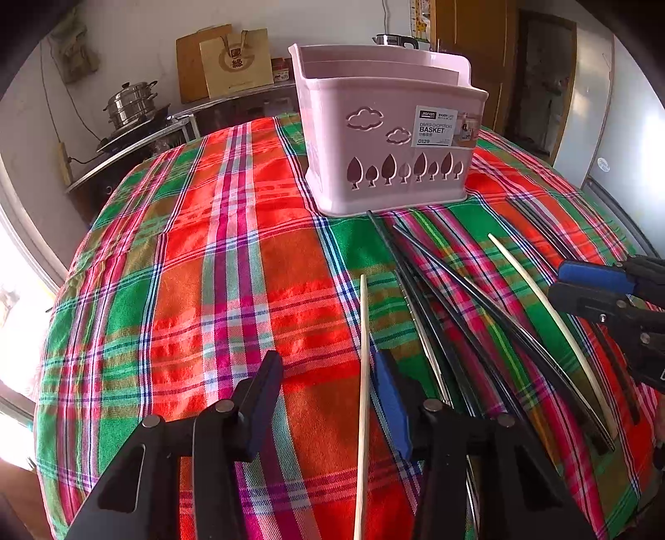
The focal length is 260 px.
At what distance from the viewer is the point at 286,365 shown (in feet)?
0.414

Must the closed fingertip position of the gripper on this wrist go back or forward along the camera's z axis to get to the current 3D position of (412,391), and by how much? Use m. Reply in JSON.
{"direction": "back", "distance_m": 0.047}

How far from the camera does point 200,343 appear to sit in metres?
0.134

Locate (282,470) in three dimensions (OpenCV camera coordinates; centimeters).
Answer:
(-2.2, 8.1, 9.4)

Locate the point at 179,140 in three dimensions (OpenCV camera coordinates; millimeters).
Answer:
(-658, -661, 832)

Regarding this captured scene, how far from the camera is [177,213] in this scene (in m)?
0.220

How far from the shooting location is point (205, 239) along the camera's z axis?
0.616ft

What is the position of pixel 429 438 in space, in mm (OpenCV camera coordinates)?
(30, 45, 64)

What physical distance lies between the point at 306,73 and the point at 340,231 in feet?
0.408

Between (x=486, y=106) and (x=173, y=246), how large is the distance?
5.984 feet

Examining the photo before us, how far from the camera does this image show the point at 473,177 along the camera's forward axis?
232 millimetres

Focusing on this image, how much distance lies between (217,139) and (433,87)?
0.387 m

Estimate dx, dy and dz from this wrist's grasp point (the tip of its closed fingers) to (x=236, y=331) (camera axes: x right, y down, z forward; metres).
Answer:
(-0.053, -0.012, 0.008)

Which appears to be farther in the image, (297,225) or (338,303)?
(297,225)

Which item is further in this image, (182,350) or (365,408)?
(182,350)

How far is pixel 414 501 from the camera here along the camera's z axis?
3.19 inches

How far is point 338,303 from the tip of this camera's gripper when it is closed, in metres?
0.033

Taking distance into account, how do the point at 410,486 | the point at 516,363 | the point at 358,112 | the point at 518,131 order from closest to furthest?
the point at 410,486 → the point at 516,363 → the point at 358,112 → the point at 518,131

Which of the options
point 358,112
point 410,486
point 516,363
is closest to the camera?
point 410,486

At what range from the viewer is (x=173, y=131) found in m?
0.772

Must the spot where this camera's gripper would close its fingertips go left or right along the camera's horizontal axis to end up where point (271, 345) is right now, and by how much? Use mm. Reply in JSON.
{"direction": "left", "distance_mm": 31}

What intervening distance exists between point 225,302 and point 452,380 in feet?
0.453

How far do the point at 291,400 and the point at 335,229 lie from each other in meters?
0.121

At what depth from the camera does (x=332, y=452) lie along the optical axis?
0.099 meters

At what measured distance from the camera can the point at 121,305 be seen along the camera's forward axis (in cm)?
15.3

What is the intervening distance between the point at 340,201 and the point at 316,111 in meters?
0.074
